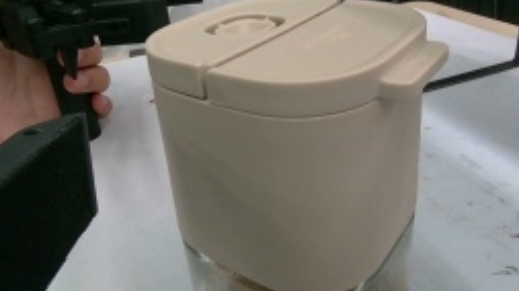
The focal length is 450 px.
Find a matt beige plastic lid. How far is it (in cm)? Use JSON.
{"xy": [294, 56], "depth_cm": 8.8}
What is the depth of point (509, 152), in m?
0.27
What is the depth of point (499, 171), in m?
0.26
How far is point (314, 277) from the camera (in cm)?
9.7
